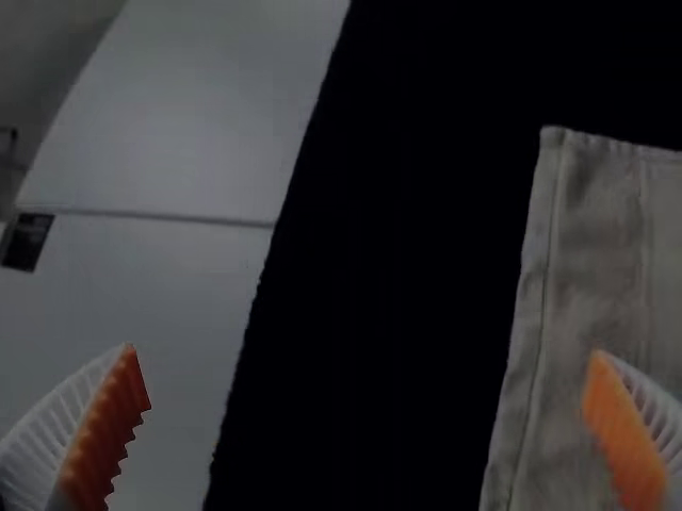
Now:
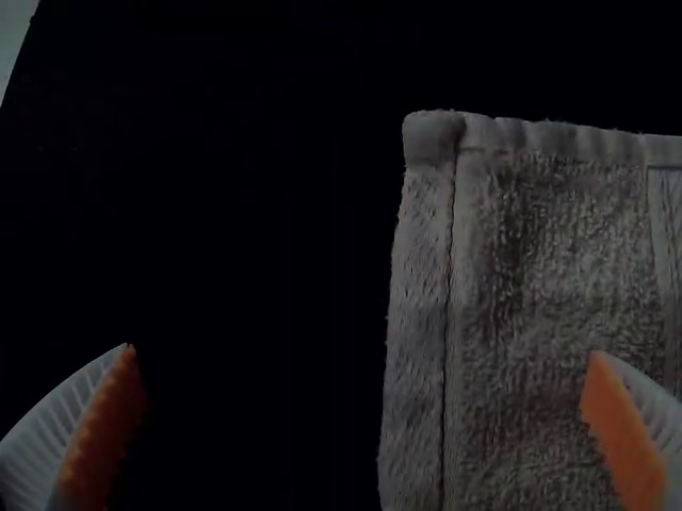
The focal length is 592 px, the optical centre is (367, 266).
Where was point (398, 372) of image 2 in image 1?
[531, 219]
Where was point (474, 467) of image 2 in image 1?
[561, 259]
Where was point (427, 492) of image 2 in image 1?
[541, 268]
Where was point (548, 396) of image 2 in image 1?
[592, 236]
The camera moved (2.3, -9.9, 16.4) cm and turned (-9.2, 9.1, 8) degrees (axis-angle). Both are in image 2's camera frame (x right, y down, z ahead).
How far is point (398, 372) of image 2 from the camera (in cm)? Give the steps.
In image 1: (531, 219)
Lens distortion: small
With the camera's turn undone = (531, 219) rotated by (9.2, -9.1, -8) degrees = (422, 108)
Shift in y = 108 - 372 = -264 px
Pixels from centre = 108 - 266 = -158 px
Depth = (focal length * move down - pixels from centre * move ahead) / shift = (592 * (-9.9) - (-158) * 16.4) / (-264) = (-5860.8 - (-2591.2)) / (-264) = -3269.6 / (-264) = 12.4 cm
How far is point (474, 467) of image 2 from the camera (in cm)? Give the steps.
In image 1: (561, 259)
Lens distortion: too large to triangulate
Estimated depth ≈ 11.4 cm
